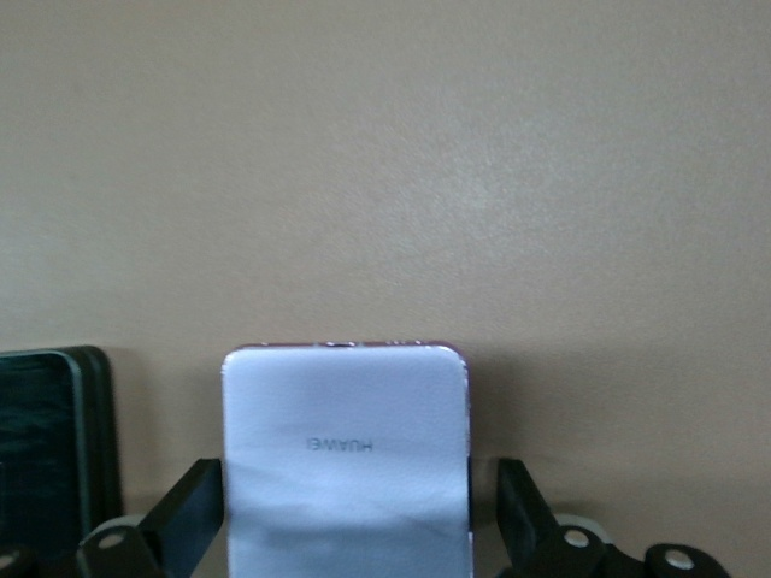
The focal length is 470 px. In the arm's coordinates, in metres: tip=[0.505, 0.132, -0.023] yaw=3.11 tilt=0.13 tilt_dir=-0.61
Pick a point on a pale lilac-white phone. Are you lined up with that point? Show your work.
Pale lilac-white phone: at (343, 417)
Where the gripper would land: (359, 470)
Error right in the image: about 0.001 m
Error up in the image: about 0.027 m
Image right, in the arm's axes = (cos(yaw), sin(yaw)) = (cos(3.11), sin(3.11)) = (-1.000, 0.032)
Image up, in the arm's axes = (-sin(yaw), cos(yaw)) = (-0.032, -1.000)
Move = error right * image right + error up * image up = 0.001 * (-1.000, 0.032) + 0.027 * (-0.032, -1.000) = (-0.002, -0.027) m
Goal = tip + move = (0.505, 0.132) + (-0.002, -0.027) = (0.503, 0.105) m
Length of the move = sqrt((-0.002)^2 + (-0.027)^2) = 0.027 m
Lined up (within 0.02 m)? 0.027 >= 0.02, so no
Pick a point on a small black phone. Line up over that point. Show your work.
Small black phone: at (49, 444)
Where the gripper would land: (359, 470)
Error right in the image: about -0.095 m
Error up in the image: about 0.016 m
Image right, in the arm's axes = (cos(yaw), sin(yaw)) = (cos(3.11), sin(3.11)) = (-1.000, 0.032)
Image up, in the arm's axes = (-sin(yaw), cos(yaw)) = (-0.032, -1.000)
Move = error right * image right + error up * image up = -0.095 * (-1.000, 0.032) + 0.016 * (-0.032, -1.000) = (0.094, -0.019) m
Goal = tip + move = (0.505, 0.132) + (0.094, -0.019) = (0.599, 0.113) m
Length of the move = sqrt(0.094^2 + (-0.019)^2) = 0.096 m
Lined up before the move (within 0.02 m)? 0.096 >= 0.02, so no
